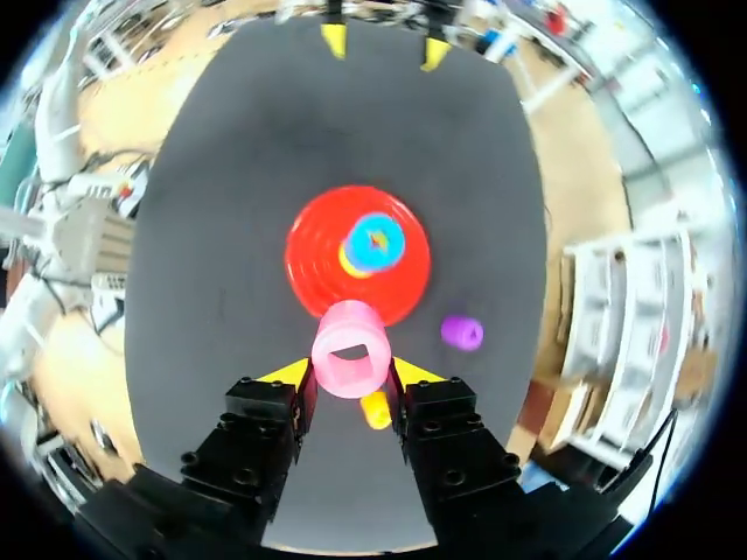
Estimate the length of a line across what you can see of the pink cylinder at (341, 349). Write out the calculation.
Actual size: about 3.6 cm
Edge pixels: (312, 349), (390, 349)
Size in pixels = 390 - 312 = 78 px
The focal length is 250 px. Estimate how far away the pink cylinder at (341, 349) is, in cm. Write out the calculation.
Depth = focal length * actual size / size in pixels = 250 * 3.6 / 78 = 11.5 cm
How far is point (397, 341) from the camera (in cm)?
29.8
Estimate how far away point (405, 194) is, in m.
0.307
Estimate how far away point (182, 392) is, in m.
0.263
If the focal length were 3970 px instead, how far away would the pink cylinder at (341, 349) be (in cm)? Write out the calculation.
Depth = focal length * actual size / size in pixels = 3970 * 3.6 / 78 = 183.2 cm
